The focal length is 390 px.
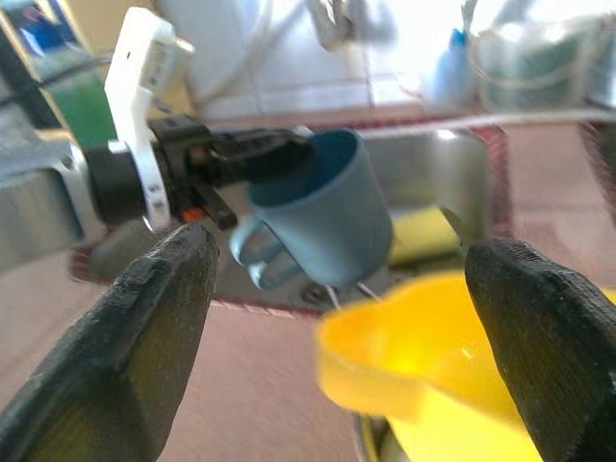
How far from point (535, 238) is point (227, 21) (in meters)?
0.527

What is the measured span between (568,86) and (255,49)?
1.378 ft

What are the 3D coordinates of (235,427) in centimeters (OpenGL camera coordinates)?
(-3.9, -10.9, -20.7)

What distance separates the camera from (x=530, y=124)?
418 mm

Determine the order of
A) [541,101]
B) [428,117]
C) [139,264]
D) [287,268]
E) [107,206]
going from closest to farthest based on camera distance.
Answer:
[139,264], [107,206], [287,268], [541,101], [428,117]

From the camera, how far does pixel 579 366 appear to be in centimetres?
6.0

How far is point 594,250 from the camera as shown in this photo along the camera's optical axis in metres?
0.256

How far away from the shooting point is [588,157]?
345 mm

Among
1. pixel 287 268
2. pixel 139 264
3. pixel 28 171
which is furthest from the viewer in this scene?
pixel 287 268

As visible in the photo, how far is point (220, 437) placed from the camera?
0.669 ft

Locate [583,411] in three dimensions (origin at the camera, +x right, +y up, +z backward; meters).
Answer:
(0.043, -0.029, -0.060)

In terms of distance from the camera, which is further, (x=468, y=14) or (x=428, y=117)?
(x=428, y=117)

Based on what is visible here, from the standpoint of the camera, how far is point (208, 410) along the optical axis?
218mm

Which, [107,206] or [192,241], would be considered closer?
[192,241]

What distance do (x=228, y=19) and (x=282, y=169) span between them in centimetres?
42.4

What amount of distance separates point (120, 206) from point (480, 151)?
1.238ft

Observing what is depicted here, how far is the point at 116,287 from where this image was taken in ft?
0.225

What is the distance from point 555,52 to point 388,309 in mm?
365

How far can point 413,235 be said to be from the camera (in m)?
0.511

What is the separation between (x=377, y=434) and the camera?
6.49 inches

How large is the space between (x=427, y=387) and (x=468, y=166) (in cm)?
41.1

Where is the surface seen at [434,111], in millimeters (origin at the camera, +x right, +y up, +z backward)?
(162, 146, -496)

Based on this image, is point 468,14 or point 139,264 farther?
point 468,14
